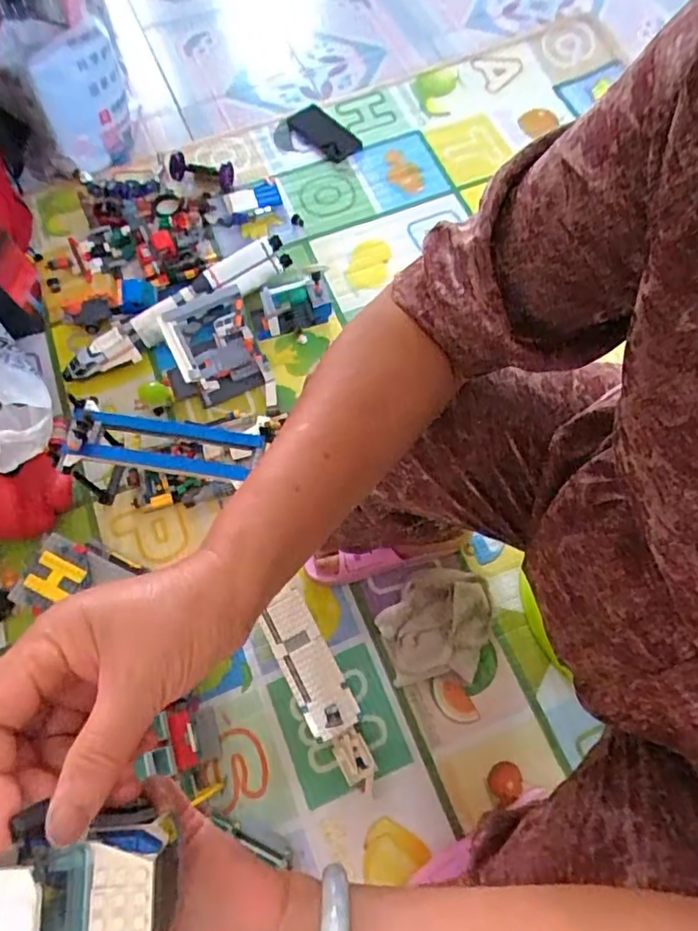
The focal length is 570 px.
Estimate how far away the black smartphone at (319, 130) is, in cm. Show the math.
Edge pixels: (295, 113), (350, 156)
True size parallel to the image plane ≈ 14.1 cm
Size in the image = sqrt((350 - 295)^2 + (156 - 113)^2) = 70 px
Distance = focal length * true size / size in the image = 570 * 14.1 / 70 = 114.8 cm
